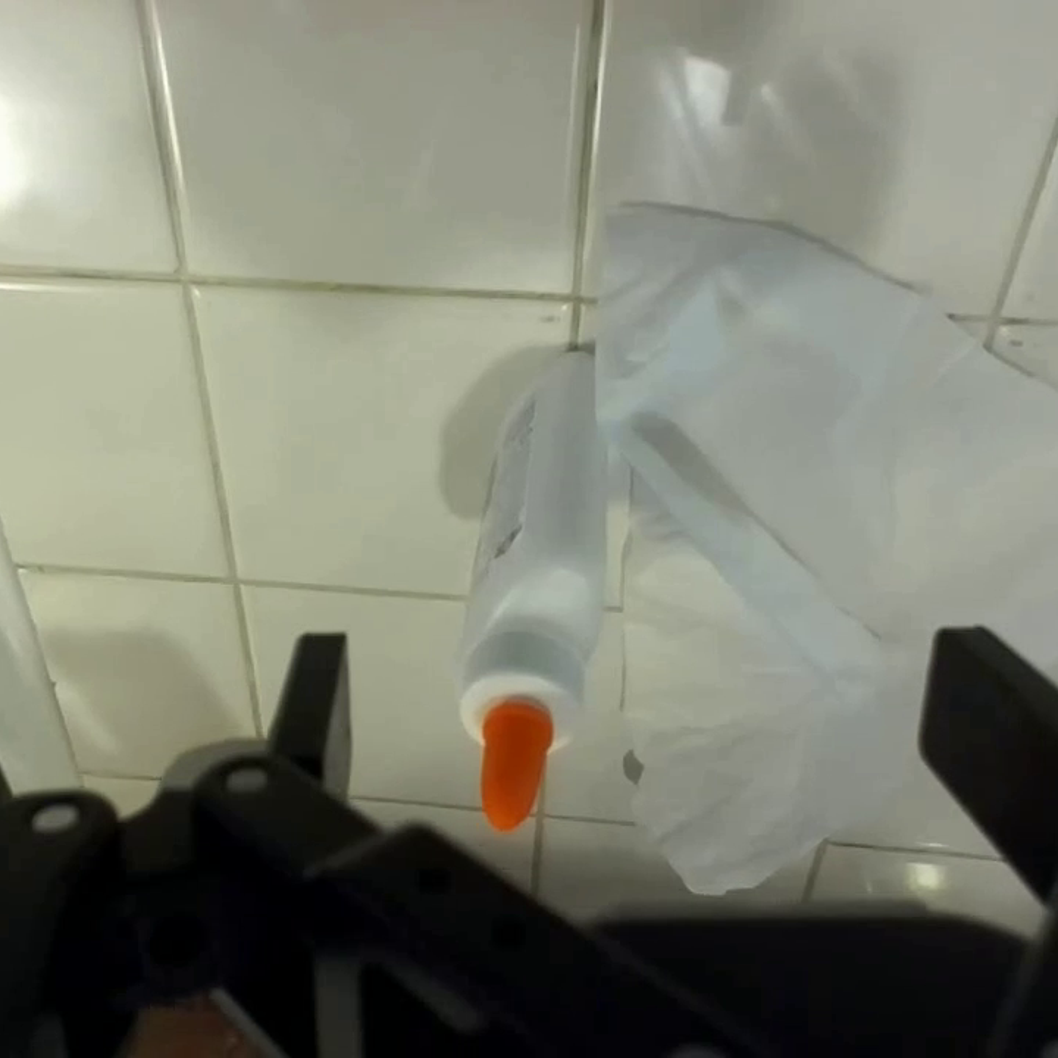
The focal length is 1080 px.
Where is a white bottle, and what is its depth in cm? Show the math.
Pixel: (532, 612)
Endpoints: (474, 580), (603, 598)
Apparent span = sqrt((603 - 474)**2 + (598 - 580)**2) = 130 px
Physical span ~ 2.9 cm
Depth = focal length * physical span / apparent span = 1080 * 2.9 / 130 = 24.1 cm
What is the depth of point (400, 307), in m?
0.305
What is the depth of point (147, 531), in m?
0.372
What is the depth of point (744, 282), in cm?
27.6
